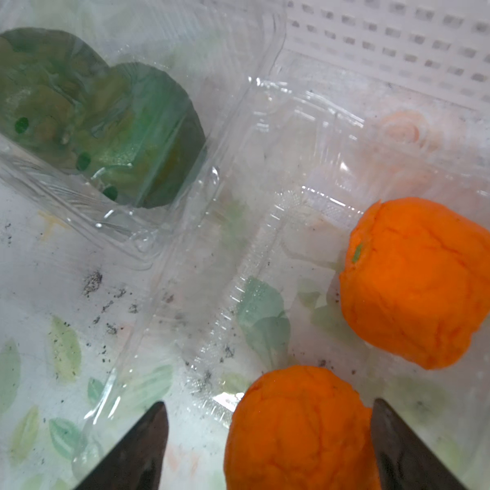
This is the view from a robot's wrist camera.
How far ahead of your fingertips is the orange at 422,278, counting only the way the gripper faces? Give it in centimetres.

Something like 3.0 cm.

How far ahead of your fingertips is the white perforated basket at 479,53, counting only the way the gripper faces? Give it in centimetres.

Something like 7.2 cm.

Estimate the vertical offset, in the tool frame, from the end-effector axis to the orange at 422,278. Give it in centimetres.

In the gripper frame, the vertical correction needed to align with the orange at 422,278 is 3.3 cm up.

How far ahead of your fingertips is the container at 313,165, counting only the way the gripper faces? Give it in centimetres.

Something like 11.2 cm.

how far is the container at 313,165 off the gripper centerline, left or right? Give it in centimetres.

Best guess: 2.7 cm to the right.

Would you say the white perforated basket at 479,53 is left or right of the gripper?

Right, that's it.

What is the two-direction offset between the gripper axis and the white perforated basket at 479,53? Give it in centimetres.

Shift 8.5 cm to the right and 10.6 cm up.

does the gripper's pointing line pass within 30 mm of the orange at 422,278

nope

